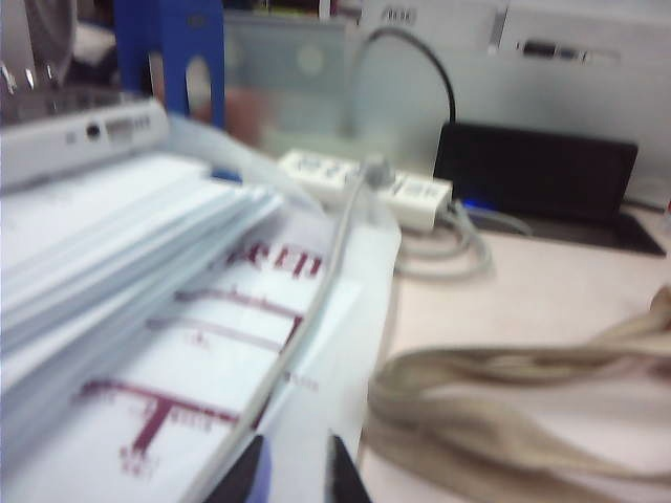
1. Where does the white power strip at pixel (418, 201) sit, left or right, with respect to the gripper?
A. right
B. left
A. right
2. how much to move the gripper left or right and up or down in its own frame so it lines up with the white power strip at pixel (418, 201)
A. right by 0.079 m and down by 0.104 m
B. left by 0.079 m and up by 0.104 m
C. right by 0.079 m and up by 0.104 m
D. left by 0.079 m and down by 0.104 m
A. right by 0.079 m and down by 0.104 m
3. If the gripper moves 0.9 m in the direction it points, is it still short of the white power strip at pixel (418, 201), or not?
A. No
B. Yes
A. No
